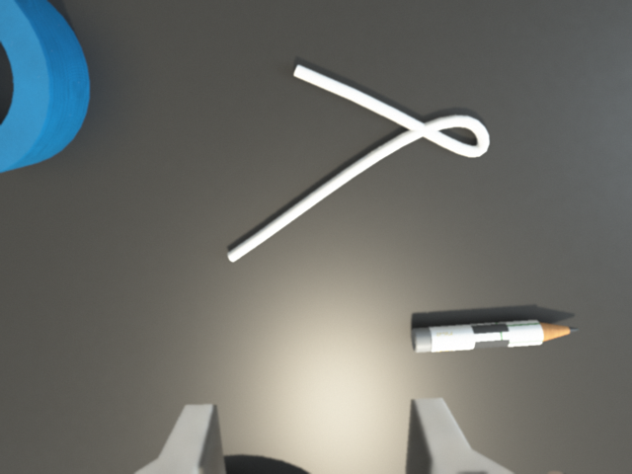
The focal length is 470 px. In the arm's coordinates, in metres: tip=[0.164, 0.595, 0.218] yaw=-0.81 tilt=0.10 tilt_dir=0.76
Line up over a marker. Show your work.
Marker: pixel (485, 335)
Going straight down, the gripper lands at: (309, 212)
Error right in the image ≈ 0.122 m
Error up in the image ≈ -0.088 m
Image right, in the arm's axes = (cos(yaw), sin(yaw)) = (cos(-0.81), sin(-0.81)) = (0.689, -0.724)
Image up, in the arm's axes = (-sin(yaw), cos(yaw)) = (0.724, 0.689)
Move = error right · image right + error up · image up = 0.122 · (0.689, -0.724) + (-0.088) · (0.724, 0.689) = (0.020, -0.149) m
Target = tip + move = (0.164, 0.595) + (0.020, -0.149) = (0.184, 0.446) m
Length of the move = √(0.020² + (-0.149)²) = 0.150 m
Already lined up (within 0.02 m)? 0.150 ≥ 0.02, so no
